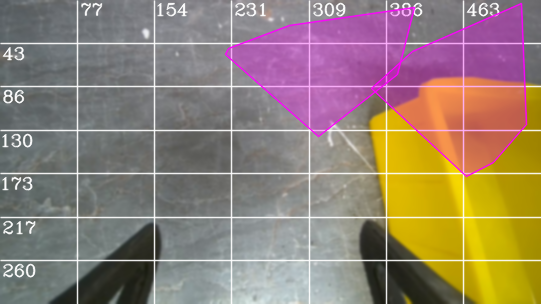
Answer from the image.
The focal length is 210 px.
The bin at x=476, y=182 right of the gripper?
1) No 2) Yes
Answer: 2
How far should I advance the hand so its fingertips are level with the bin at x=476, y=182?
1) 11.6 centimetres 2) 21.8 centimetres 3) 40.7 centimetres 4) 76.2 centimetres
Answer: 1
